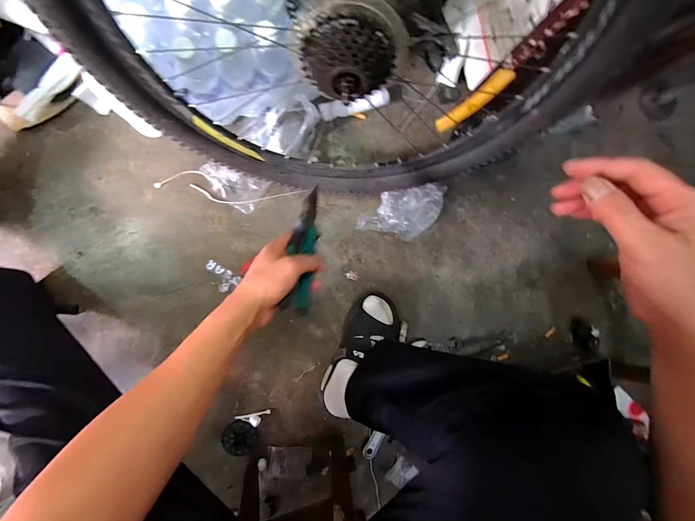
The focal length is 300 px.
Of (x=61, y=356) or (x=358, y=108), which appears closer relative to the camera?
(x=61, y=356)

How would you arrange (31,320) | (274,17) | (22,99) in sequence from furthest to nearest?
(22,99) → (31,320) → (274,17)

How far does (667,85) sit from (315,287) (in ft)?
3.31

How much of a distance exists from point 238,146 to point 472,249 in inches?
21.98

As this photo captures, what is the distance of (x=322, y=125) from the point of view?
67.9 cm

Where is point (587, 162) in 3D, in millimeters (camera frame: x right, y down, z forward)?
(200, -82, 252)

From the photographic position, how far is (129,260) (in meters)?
0.64

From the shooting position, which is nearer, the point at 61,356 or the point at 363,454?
the point at 61,356

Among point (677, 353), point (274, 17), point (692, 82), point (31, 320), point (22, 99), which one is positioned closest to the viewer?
point (677, 353)

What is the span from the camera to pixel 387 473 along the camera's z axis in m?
0.70

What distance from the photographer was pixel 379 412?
1.511ft

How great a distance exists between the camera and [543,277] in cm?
74.0

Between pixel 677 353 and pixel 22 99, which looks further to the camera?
pixel 22 99

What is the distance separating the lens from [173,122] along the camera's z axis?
18.38 inches

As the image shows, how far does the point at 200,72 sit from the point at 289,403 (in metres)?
0.66

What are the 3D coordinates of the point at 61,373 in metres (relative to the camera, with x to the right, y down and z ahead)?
(-0.435, 0.172, 0.459)

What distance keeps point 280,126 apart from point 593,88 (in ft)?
1.73

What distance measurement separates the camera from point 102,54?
357mm

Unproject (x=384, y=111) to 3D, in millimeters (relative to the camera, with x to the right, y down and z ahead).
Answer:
(85, -340, 690)

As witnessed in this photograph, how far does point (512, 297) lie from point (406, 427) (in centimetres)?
49.5

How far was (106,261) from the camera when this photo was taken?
2.075ft

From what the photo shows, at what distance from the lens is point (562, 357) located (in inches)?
27.62

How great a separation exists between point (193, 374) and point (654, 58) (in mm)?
941
